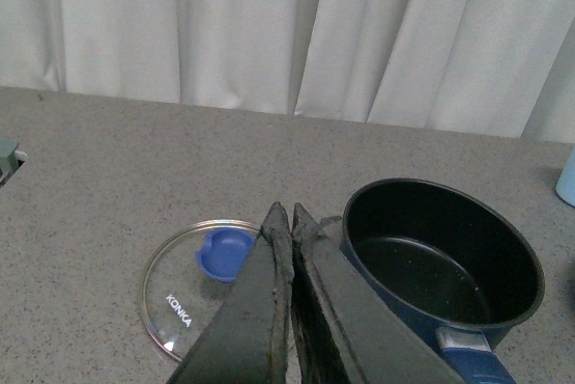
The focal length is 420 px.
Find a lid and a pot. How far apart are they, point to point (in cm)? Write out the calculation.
Lid: at (182, 291), depth ≈ 40.5 cm
Pot: at (449, 265), depth ≈ 45.1 cm
Gap across the image ≈ 28.6 cm
Depth gap = 45.1 − 40.5 = 4.6 cm
Straight-line distance = √(gap across the image² + depth gap²) = √(28.6² + 4.6²) = 29.0 cm
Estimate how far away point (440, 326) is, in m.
0.309
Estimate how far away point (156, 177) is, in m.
0.549
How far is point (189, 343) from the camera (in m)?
0.360
